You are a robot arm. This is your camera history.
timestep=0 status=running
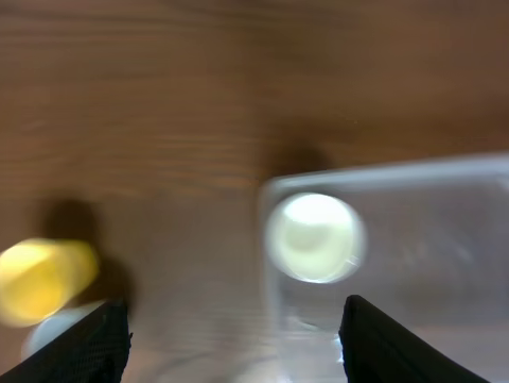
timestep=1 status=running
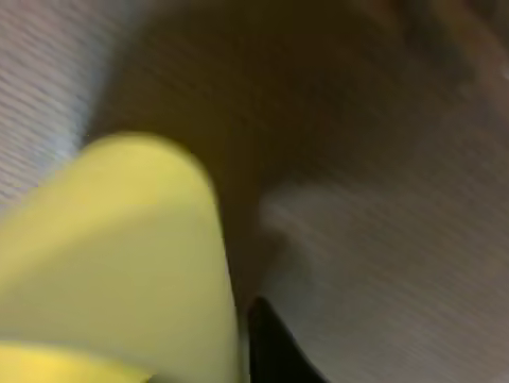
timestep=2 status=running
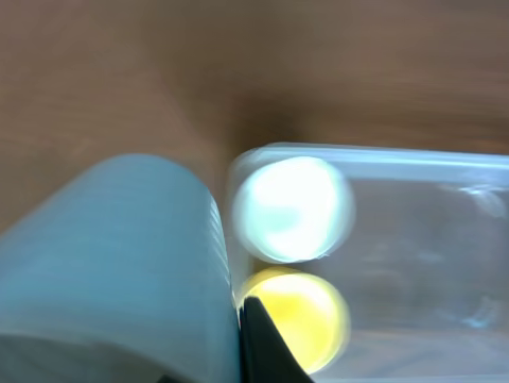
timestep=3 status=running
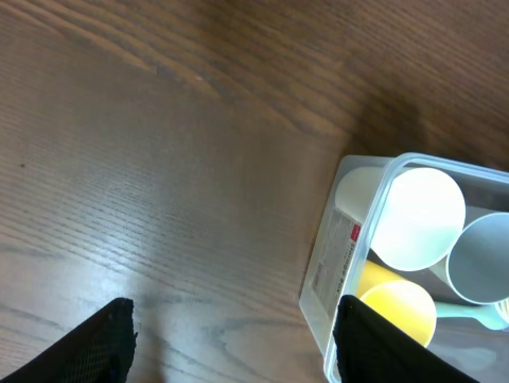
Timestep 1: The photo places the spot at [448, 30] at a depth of 10 centimeters.
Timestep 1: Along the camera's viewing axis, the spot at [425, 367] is 18 centimeters out.
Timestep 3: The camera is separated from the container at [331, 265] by 29 centimeters.
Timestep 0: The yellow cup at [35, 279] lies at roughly 34 centimeters from the camera.
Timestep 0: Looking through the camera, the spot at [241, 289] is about 40 centimeters away.
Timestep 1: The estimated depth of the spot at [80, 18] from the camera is 10 centimeters.
